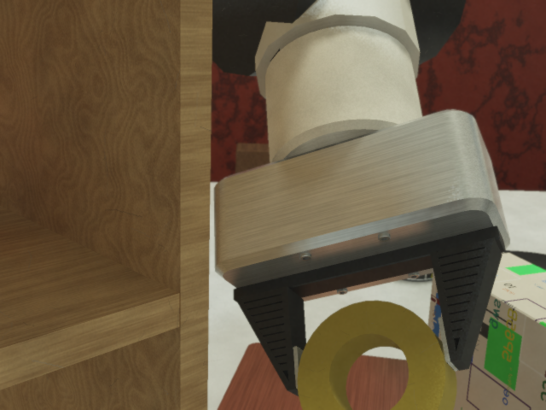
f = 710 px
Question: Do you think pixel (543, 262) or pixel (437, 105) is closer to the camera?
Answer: Looks like pixel (543, 262).

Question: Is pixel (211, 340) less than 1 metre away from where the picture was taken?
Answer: yes

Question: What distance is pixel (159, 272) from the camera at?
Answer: Roughly 0.235 metres from the viewpoint.

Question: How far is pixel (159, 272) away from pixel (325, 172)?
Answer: About 0.094 metres.

